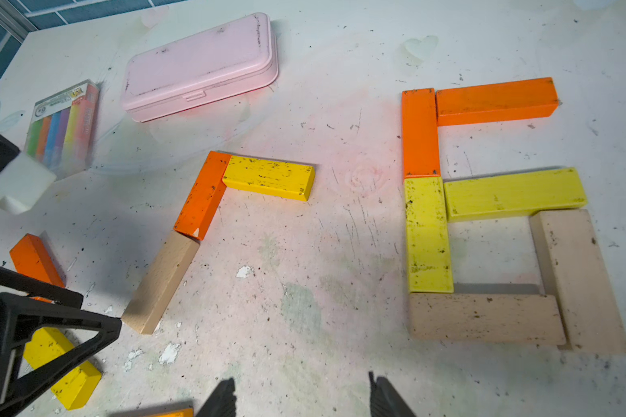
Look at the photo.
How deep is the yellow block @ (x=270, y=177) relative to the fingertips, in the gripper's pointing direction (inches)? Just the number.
7.7
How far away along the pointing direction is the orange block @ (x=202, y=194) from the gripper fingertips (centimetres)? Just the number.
20.1
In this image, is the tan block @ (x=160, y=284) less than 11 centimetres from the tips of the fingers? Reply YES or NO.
NO
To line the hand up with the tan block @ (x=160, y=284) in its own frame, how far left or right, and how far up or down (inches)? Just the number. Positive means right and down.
(-5.0, 2.5)
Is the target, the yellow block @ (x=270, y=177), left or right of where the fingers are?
left
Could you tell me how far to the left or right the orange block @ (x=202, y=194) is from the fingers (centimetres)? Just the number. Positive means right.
-9.7
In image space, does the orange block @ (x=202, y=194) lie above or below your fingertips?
above
